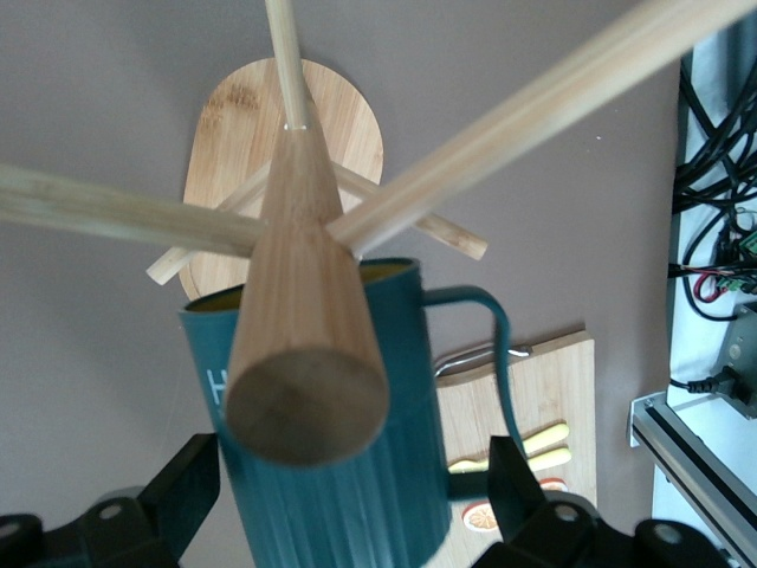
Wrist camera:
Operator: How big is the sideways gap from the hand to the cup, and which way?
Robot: right: 0.3in
